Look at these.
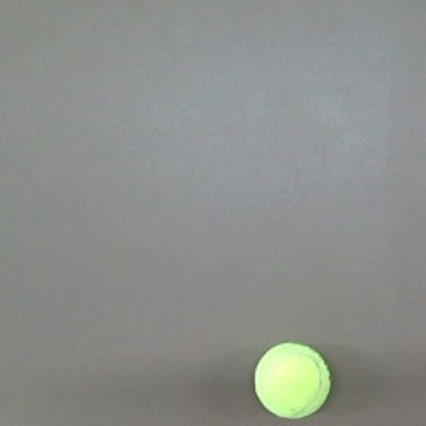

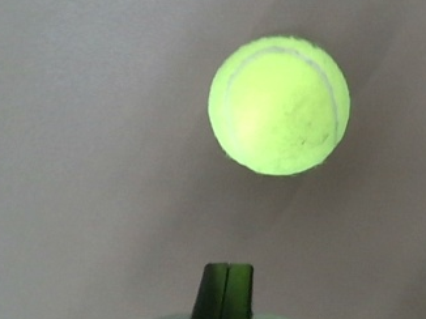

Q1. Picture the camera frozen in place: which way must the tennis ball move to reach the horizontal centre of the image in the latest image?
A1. left

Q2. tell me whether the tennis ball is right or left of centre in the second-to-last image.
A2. right

